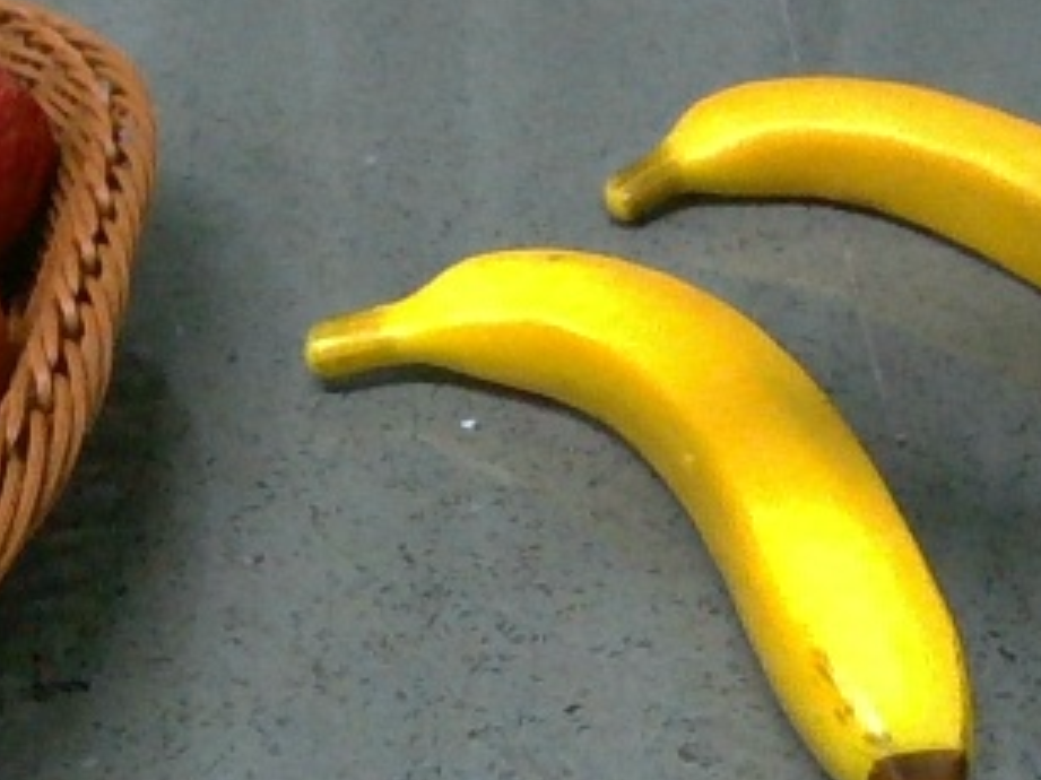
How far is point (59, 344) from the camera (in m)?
0.271
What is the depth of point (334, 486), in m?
0.331
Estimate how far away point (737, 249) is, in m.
0.420
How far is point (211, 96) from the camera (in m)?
0.514
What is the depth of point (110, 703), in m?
0.278
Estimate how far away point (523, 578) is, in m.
0.305
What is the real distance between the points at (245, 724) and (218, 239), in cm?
19.1
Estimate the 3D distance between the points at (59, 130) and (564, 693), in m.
0.203
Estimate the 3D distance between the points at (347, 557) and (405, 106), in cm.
23.5
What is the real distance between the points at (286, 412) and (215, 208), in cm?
11.2
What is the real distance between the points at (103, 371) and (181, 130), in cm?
23.7
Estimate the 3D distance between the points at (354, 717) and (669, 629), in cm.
7.3
